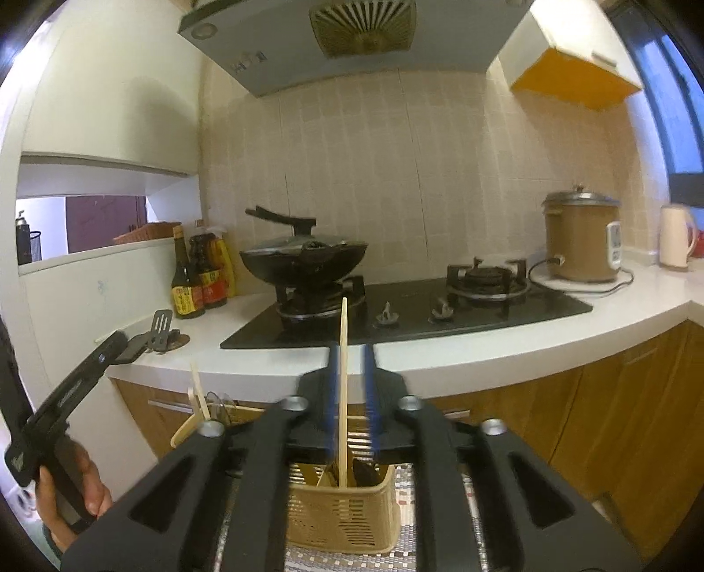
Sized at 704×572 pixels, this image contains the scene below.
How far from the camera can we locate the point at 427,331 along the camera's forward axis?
42.0 cm

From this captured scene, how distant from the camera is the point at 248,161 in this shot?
2.830 ft

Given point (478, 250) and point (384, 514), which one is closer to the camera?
point (384, 514)

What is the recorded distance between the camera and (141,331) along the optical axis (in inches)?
21.63

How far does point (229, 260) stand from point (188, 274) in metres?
0.244

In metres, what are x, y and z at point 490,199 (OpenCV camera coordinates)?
(0.475, -0.296, 0.803)

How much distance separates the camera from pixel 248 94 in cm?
80.0

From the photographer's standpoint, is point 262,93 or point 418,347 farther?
point 262,93

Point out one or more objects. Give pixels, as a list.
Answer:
- basket (348, 519)
- striped cloth (409, 484)

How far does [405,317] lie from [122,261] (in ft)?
2.359

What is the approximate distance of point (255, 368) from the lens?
376 millimetres

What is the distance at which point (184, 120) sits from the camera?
2.410 feet

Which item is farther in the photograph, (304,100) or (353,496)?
(304,100)

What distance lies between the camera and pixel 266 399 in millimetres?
363

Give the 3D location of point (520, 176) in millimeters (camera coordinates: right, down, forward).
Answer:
(603, -390, 767)

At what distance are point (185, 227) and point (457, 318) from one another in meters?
1.000

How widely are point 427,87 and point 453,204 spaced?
0.441 m

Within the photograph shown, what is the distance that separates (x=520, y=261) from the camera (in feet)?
1.932
